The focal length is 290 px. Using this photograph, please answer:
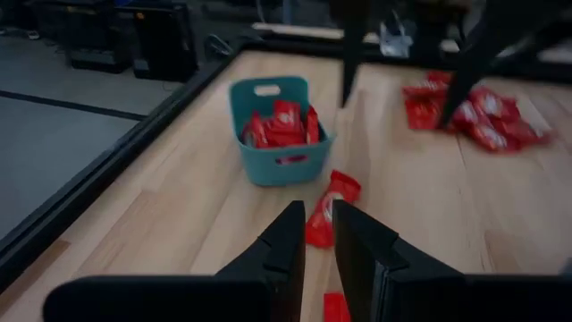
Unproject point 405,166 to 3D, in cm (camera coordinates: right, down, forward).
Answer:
(14.0, 0.3, 34.6)

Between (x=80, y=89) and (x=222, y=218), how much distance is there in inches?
96.21

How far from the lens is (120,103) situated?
6.547ft

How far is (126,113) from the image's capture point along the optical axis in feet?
6.27

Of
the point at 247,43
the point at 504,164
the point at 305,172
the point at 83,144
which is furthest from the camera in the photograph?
the point at 83,144

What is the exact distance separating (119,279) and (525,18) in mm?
208

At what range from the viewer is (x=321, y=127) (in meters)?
0.34

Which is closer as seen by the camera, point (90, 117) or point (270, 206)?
point (270, 206)

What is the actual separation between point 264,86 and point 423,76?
0.33m

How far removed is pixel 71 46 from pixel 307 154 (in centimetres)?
289.8

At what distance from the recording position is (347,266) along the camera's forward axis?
86 mm

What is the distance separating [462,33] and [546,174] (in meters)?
0.31

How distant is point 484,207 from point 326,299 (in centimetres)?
20.0

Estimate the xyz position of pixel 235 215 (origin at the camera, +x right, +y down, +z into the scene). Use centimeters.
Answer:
(-5.2, 5.1, 28.7)

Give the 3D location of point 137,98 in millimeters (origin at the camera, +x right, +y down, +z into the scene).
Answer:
(-1076, -464, 2051)

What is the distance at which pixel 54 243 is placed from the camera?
0.26 m

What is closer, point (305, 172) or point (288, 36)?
point (305, 172)

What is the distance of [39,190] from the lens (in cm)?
138.1

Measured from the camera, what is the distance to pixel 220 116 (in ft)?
1.38

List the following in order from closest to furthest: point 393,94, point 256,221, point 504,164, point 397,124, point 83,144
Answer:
point 256,221 < point 504,164 < point 397,124 < point 393,94 < point 83,144

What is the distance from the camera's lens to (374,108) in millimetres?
445

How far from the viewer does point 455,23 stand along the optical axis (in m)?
0.51

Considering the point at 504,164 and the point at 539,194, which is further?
the point at 504,164
